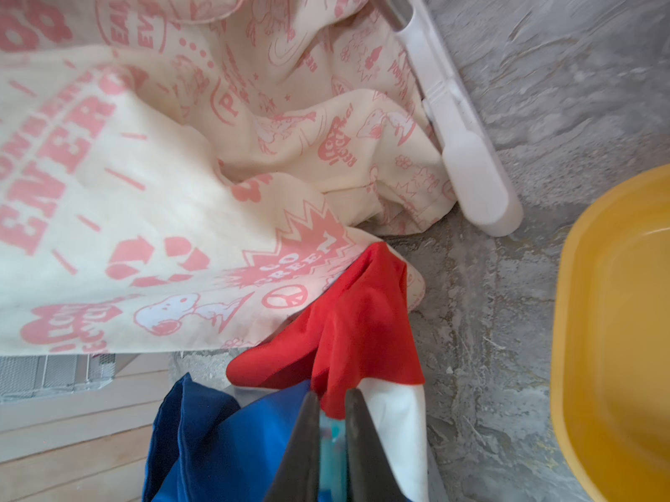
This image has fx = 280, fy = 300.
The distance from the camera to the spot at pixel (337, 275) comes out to 0.163 meters.
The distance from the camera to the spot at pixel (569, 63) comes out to 0.217 meters.
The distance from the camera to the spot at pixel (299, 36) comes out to 0.266 meters.
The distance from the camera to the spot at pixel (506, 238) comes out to 0.236 meters.
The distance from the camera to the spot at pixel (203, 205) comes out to 0.100 meters.
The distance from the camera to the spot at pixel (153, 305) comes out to 0.141 meters.
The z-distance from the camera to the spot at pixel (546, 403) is 0.205 meters.
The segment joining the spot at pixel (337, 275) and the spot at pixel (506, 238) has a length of 0.161 meters.
